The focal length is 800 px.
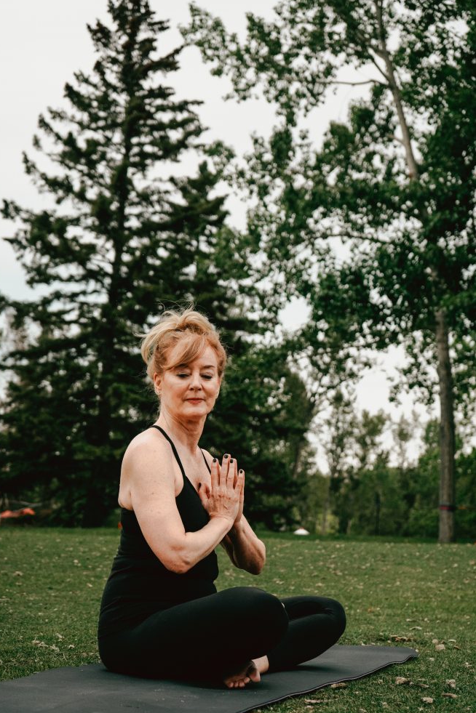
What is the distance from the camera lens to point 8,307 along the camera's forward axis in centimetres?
3174

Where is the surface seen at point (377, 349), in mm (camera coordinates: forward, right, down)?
(23891, 4165, -217)

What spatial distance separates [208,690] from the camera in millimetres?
3858

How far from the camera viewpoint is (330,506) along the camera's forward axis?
70657 mm

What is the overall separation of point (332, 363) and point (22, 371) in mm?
12010

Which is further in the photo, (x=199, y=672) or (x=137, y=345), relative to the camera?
(x=137, y=345)

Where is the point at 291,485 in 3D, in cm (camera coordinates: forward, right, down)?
(3389, 227, 550)

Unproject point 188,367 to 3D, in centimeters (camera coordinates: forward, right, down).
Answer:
(420, -26, 6)

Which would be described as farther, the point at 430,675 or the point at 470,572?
the point at 470,572

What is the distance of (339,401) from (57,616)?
42929 mm

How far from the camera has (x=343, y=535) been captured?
23.8 metres

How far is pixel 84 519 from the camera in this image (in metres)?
29.9

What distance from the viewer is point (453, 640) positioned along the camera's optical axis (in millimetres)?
6108

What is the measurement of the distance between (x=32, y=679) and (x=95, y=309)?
1113 inches

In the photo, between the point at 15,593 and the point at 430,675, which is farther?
the point at 15,593

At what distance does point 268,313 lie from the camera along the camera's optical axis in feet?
79.9

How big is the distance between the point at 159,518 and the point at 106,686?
2.83ft

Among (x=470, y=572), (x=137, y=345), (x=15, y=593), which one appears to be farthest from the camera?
(x=137, y=345)

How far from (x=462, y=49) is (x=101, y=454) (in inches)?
692

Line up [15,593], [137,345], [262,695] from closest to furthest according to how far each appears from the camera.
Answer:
[262,695]
[15,593]
[137,345]

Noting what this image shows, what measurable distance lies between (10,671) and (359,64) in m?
24.1

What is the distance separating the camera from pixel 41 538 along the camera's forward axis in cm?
1475

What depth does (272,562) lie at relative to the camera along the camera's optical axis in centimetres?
1186
